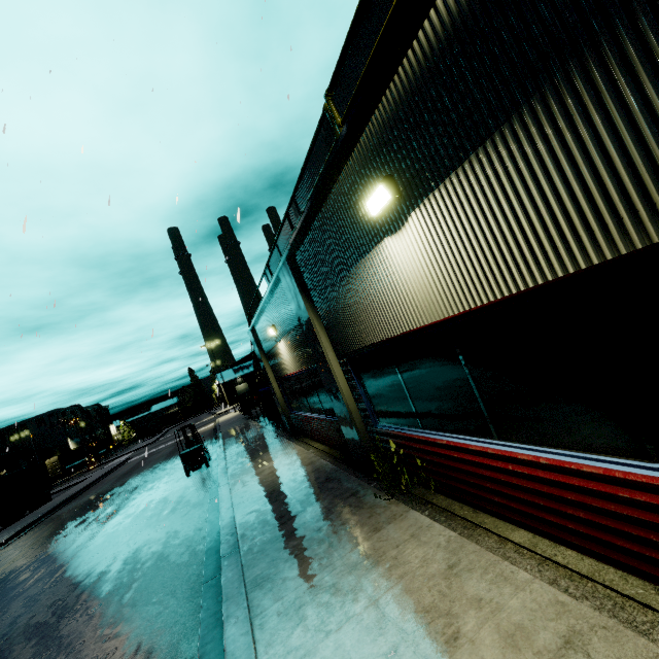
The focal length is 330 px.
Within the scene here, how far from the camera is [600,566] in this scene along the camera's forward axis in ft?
9.78

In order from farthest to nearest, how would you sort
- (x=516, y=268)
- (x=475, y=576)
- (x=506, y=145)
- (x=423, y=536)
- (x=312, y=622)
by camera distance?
(x=423, y=536)
(x=312, y=622)
(x=475, y=576)
(x=516, y=268)
(x=506, y=145)

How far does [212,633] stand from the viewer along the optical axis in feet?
14.1

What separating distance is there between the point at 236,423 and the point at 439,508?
26305 millimetres

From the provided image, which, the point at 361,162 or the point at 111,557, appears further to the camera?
the point at 111,557

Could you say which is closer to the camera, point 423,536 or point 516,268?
point 516,268

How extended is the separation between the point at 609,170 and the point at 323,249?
14.1ft

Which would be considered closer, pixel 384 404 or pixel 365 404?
pixel 384 404

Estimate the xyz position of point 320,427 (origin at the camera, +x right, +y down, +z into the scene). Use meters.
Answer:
(-0.28, 3.11, 10.42)

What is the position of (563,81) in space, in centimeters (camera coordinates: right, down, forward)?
(148, -156, 208)

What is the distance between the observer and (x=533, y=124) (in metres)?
2.30

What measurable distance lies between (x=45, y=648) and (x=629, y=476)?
9.12m

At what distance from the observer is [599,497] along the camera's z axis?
2.82 meters

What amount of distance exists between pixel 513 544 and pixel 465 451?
3.42 feet

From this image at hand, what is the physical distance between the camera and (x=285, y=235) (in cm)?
3023

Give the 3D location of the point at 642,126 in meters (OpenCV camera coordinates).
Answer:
(1.74, -1.14, 1.84)

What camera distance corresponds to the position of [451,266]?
3404 millimetres

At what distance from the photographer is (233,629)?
3900 mm

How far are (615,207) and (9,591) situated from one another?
52.1 ft

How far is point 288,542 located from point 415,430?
2770mm

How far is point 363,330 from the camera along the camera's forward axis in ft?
18.3

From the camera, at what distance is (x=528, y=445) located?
135 inches

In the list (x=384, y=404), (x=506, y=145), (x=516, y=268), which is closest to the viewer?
(x=506, y=145)
